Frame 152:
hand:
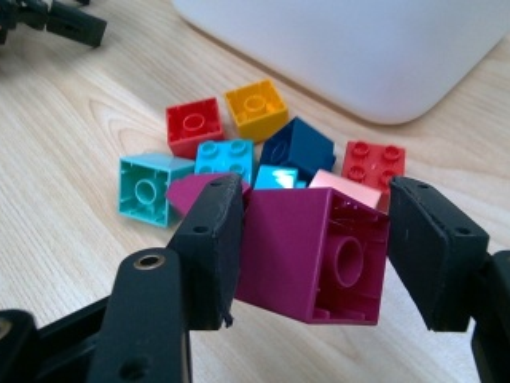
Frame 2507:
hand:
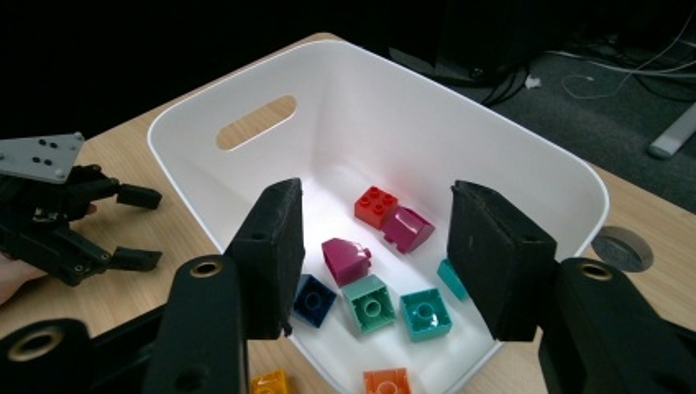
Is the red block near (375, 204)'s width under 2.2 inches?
Yes.
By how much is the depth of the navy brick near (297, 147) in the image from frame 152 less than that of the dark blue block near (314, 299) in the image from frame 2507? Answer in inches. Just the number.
4.7
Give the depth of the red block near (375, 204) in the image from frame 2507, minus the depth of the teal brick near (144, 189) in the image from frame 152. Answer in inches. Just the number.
6.3
